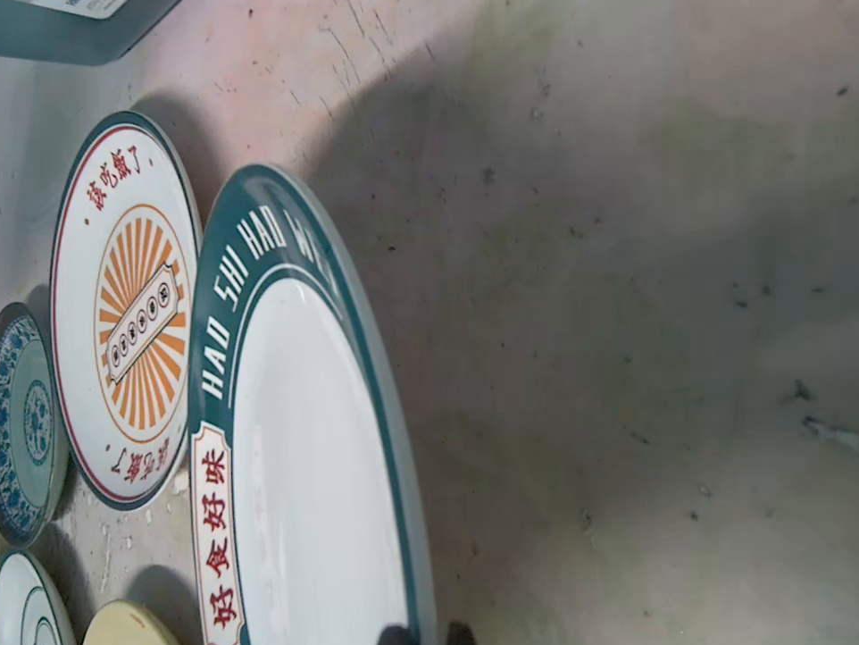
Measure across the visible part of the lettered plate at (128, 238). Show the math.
Real size ≈ 18.3 cm
Edges: (106, 502), (137, 114)
Size in the image = √((137 - 106)² + (502 - 114)²) = 389 px
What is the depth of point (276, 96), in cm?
23.8
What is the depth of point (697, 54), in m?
0.133
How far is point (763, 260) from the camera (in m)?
0.125
